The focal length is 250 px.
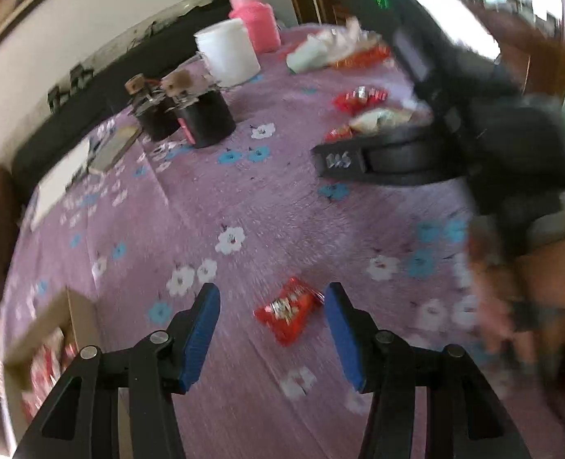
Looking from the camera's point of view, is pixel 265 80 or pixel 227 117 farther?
pixel 265 80

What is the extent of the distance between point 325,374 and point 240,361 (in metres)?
0.052

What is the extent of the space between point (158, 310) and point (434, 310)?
0.624 ft

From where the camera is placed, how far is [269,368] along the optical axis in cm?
13.3

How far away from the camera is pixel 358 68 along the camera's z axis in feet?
0.937

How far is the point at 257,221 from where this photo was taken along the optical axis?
0.195 m

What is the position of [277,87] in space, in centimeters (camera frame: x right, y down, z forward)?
(-0.5, -17.9, 28.4)

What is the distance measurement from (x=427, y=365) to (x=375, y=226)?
0.372ft

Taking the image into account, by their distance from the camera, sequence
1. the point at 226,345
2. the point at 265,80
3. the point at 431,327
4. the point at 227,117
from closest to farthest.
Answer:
the point at 431,327 < the point at 226,345 < the point at 227,117 < the point at 265,80

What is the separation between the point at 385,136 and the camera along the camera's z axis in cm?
7.3

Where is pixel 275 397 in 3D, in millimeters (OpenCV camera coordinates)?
(-3, 96, 122)

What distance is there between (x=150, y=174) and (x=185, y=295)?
171 mm

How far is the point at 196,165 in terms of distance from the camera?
24.9cm

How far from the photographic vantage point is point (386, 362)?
0.065 meters

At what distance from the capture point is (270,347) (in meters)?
0.140

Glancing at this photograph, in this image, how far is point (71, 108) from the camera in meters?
0.876

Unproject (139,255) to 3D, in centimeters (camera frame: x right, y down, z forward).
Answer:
(-13.0, 2.5, 20.3)

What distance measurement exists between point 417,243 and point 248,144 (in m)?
0.186

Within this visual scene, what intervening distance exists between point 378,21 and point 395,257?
13.4cm

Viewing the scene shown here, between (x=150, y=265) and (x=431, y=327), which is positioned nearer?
(x=431, y=327)

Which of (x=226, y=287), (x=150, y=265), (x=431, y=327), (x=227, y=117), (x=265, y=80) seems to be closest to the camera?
(x=431, y=327)

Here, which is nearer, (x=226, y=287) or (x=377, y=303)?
(x=377, y=303)

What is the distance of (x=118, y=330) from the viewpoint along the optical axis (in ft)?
0.542
